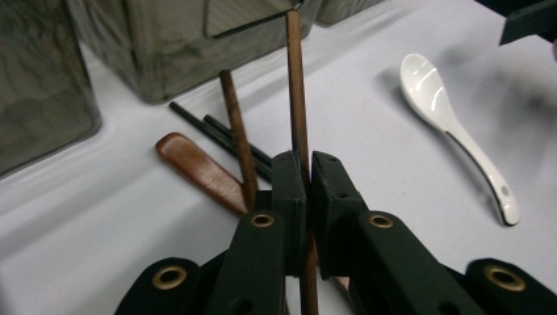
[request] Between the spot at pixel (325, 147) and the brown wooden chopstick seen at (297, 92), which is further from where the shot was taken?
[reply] spot at pixel (325, 147)
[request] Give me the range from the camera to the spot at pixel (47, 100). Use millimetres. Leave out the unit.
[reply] 108
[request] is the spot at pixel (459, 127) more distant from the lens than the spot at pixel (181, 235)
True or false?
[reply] true
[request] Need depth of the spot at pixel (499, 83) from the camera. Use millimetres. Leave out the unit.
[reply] 282
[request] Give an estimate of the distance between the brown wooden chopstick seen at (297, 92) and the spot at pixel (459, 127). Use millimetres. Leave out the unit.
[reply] 154
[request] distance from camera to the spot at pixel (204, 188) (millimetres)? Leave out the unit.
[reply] 133
